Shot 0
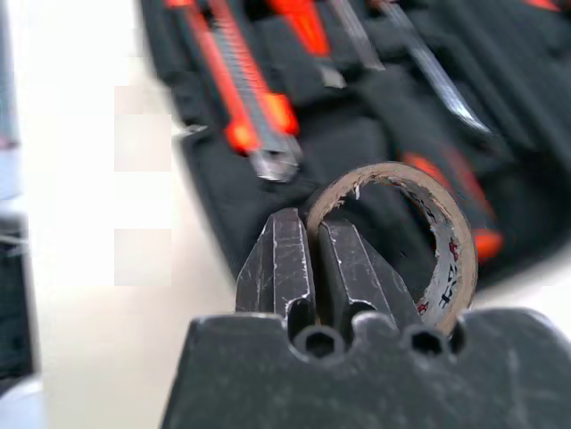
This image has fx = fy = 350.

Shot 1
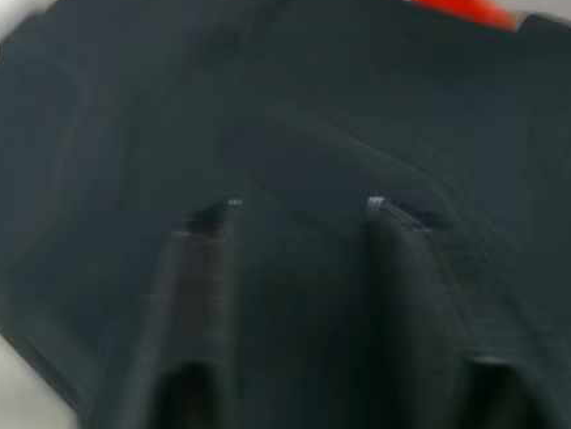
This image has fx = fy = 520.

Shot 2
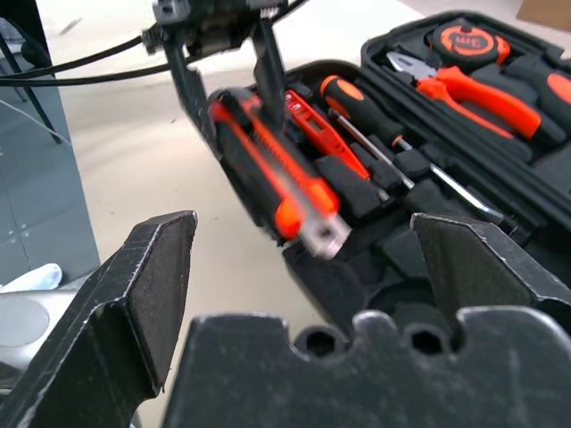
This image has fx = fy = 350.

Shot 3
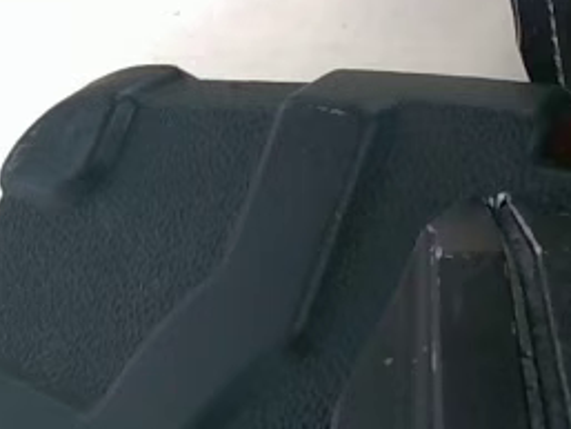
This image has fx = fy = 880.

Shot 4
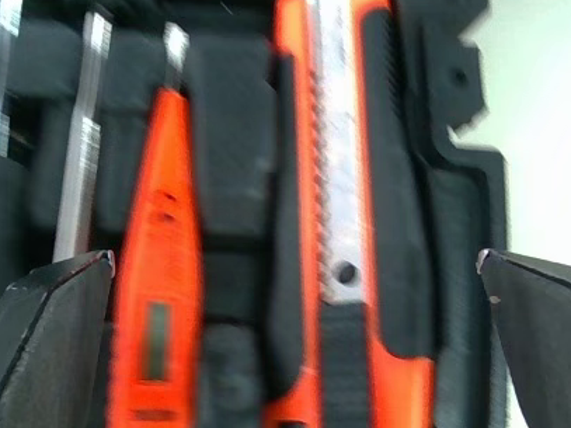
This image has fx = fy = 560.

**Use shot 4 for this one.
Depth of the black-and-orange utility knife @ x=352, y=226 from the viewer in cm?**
Roughly 12.9 centimetres from the viewpoint.

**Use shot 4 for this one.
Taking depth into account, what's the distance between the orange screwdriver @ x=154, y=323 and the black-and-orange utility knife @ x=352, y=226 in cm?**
Estimated: 4.9 centimetres.

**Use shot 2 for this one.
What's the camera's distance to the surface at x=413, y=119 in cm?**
25.6 centimetres or so.

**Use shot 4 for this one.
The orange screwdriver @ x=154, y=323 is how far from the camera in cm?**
11.8 centimetres, roughly.

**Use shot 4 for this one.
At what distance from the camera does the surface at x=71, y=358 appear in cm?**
Its depth is about 7.9 centimetres.

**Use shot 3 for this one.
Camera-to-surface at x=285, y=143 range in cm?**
Maybe 13.1 centimetres.

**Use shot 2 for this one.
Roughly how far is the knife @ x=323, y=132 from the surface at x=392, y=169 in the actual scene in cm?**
Estimated: 5.7 centimetres.

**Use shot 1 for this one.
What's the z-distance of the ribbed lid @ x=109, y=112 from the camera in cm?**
Somewhere near 11.8 centimetres.

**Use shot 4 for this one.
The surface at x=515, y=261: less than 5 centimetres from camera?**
No.

